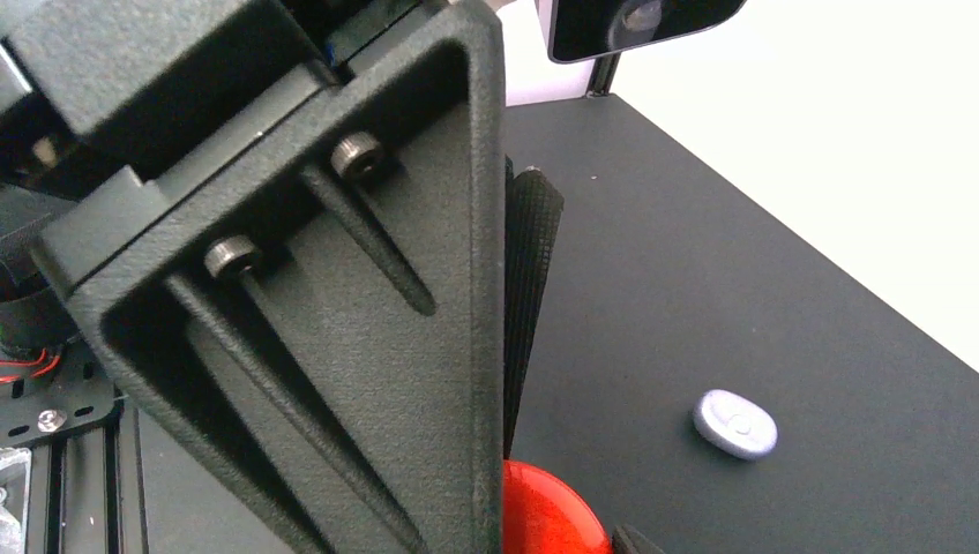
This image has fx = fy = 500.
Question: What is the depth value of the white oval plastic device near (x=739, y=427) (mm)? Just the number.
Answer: 383

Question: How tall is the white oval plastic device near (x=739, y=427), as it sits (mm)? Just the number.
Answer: 27

